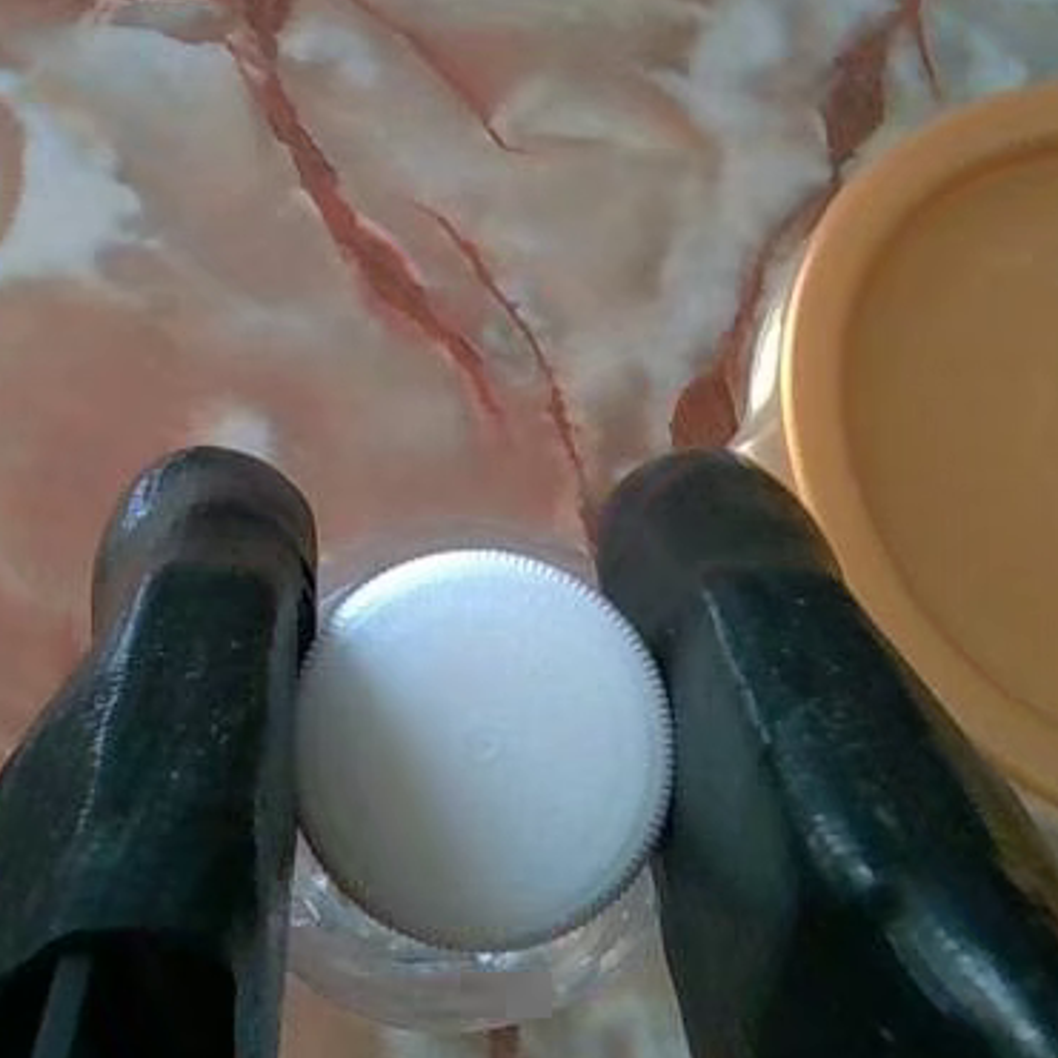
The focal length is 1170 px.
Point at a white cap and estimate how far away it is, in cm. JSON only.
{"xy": [487, 727], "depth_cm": 7.8}
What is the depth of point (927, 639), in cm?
16.4
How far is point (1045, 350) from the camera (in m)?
0.185
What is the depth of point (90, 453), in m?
0.223
